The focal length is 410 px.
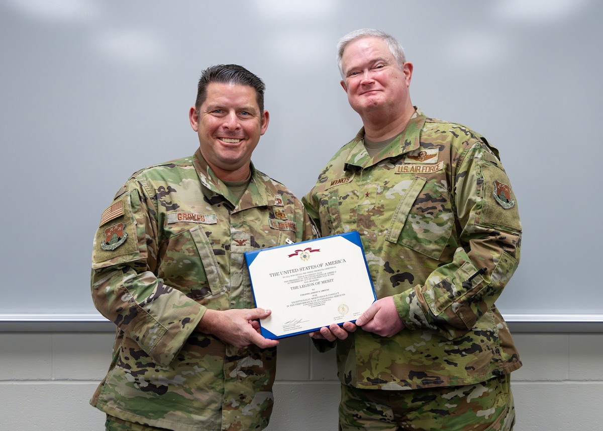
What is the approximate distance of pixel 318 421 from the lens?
188 cm

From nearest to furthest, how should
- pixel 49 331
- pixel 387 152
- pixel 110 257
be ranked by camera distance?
pixel 110 257, pixel 387 152, pixel 49 331

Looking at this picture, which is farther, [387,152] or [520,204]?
[520,204]

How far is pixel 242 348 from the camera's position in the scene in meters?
1.38

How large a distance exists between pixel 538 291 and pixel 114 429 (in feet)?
5.94

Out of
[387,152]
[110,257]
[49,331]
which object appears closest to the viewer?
[110,257]

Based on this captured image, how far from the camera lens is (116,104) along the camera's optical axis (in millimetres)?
1854

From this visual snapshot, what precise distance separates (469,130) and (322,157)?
67 cm

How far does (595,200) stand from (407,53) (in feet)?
3.57

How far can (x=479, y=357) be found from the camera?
4.43 feet

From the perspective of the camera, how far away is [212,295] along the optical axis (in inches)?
53.9

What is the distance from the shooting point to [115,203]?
133 cm

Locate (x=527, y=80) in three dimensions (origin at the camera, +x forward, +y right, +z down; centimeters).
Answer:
(188, 103, -62)

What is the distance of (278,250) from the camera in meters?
1.38

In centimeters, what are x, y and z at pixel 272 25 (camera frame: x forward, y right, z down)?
(188, -13, -87)

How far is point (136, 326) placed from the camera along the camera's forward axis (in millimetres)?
1267

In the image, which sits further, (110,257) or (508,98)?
(508,98)

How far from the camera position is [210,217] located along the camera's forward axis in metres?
1.40

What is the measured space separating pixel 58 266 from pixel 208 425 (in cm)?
105

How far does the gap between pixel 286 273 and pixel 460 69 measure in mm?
1272

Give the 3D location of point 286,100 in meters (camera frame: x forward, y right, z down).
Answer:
(1.90, -0.07, -0.53)

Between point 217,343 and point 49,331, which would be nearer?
point 217,343

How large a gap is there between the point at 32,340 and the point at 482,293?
1.86m
